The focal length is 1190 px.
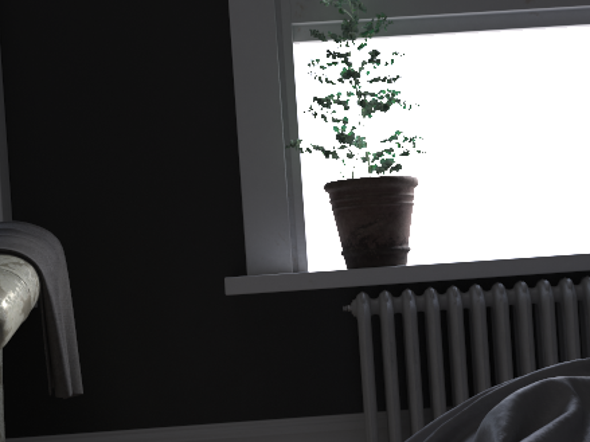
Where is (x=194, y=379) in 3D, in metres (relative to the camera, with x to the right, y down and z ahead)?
(-0.41, 0.64, 4.84)

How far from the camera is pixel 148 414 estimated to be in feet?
15.9

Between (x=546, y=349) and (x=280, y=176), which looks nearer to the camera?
(x=546, y=349)

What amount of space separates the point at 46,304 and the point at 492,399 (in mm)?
1786

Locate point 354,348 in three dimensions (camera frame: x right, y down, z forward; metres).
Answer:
(0.24, 0.52, 4.82)

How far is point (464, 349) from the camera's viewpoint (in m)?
4.42

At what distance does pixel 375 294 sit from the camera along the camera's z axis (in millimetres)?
4824

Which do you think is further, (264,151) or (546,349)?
(264,151)

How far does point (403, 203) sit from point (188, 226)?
0.90 metres

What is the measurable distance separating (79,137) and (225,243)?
2.37ft

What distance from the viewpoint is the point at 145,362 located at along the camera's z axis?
191 inches

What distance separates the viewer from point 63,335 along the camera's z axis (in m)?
3.66

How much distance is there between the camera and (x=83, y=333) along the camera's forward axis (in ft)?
16.0

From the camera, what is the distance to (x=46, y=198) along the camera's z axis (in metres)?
4.90

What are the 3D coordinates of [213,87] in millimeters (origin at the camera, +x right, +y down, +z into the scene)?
(-328, -536, 4890)

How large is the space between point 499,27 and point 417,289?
111 centimetres

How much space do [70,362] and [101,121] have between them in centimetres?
135

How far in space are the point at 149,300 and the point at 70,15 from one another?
119 cm

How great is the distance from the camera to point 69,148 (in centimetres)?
490

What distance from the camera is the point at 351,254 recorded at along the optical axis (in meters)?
4.58
